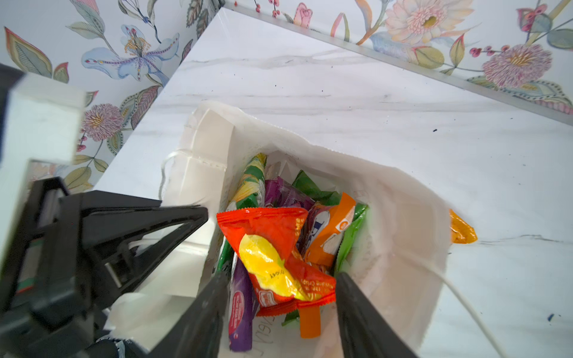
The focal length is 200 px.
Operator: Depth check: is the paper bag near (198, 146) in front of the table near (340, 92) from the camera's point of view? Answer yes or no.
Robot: Yes
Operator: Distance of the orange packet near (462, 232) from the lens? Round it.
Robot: Roughly 33 centimetres
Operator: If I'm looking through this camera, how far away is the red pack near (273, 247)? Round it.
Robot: Roughly 16 centimetres
